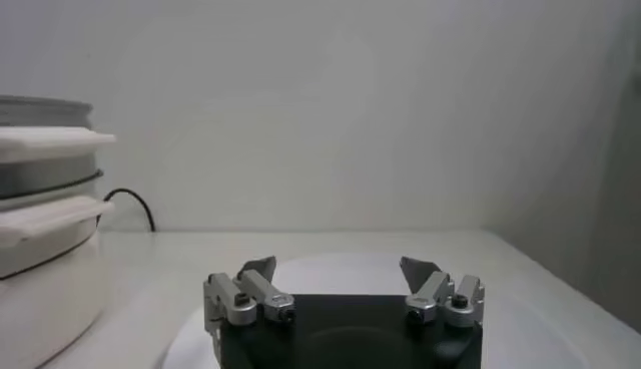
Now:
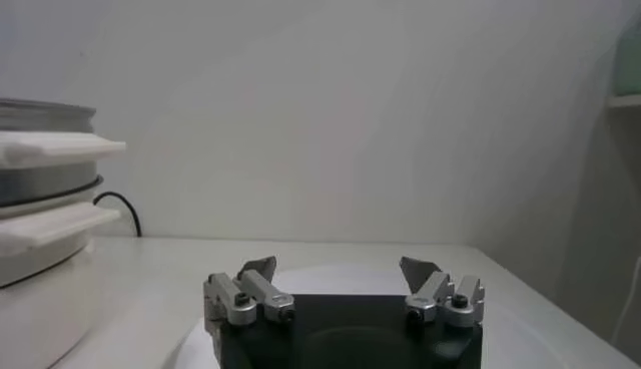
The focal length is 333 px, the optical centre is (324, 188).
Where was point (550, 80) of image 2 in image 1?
[568, 52]
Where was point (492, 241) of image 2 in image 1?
[509, 225]
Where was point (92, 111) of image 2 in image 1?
[86, 107]
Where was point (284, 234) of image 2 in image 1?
[294, 224]
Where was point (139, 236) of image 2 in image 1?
[153, 230]
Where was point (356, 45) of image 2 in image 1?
[357, 28]
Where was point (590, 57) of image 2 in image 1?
[614, 23]
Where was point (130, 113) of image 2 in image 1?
[138, 111]
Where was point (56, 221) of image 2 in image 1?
[49, 213]
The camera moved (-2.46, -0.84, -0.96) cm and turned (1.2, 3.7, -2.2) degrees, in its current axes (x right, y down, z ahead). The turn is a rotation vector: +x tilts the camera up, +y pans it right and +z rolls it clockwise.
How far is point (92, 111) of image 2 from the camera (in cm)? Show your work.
In image 1: (86, 107)
Lens distortion: small
Without the rotation = (86, 107) rotated by (-1.2, -3.7, 2.2) degrees = (57, 101)
Disparity in x = 57 − 92 = -35 px
Pixels from centre = 57 − 324 = -267 px
Depth = (focal length × move right − pixels from centre × move ahead) ÷ disparity = (333 × (-2.46) − (-267) × (-0.96)) ÷ (-35) = (-819.18 − 256.32) ÷ (-35) = -1075.5 ÷ (-35) = 30.7 cm
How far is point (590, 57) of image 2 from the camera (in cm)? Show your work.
In image 1: (614, 23)
Lens distortion: small
Without the rotation = (614, 23) rotated by (-1.2, -3.7, 2.2) degrees = (581, 50)
Disparity in x = 581 − 590 = -9 px, too small to triangulate
Depth ≈ 58.7 cm
